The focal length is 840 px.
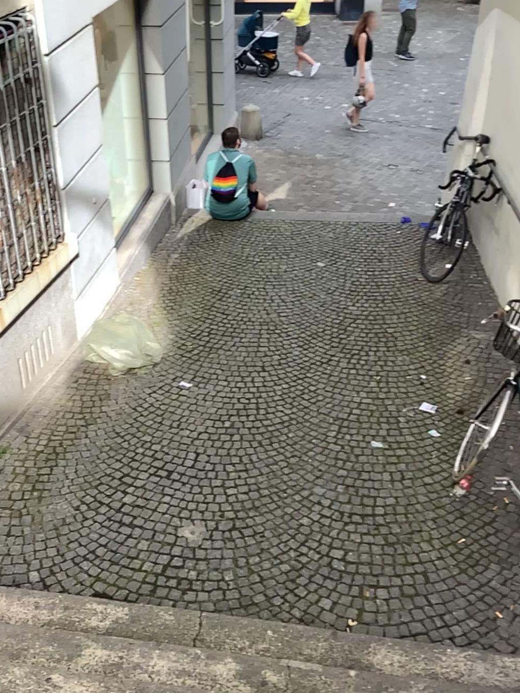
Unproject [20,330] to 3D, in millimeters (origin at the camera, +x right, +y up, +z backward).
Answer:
(-1412, 91, -4872)

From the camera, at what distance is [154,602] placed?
12.4ft

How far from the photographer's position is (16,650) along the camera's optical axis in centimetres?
312

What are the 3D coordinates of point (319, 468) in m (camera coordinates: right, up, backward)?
(0.34, -0.69, -4.75)

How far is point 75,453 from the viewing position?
480cm

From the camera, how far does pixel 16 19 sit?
14.6ft

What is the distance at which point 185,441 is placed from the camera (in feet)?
16.2

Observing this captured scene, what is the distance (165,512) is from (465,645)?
1644 millimetres

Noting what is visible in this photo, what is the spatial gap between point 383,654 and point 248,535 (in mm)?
1131

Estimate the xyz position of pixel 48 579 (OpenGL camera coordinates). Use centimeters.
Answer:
(-100, -110, -393)

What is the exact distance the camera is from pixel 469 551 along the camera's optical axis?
13.8 ft

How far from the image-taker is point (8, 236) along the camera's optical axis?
4.59 meters

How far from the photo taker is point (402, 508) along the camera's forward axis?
14.7ft

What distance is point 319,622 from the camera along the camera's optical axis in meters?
3.66

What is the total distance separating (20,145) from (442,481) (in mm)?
2994
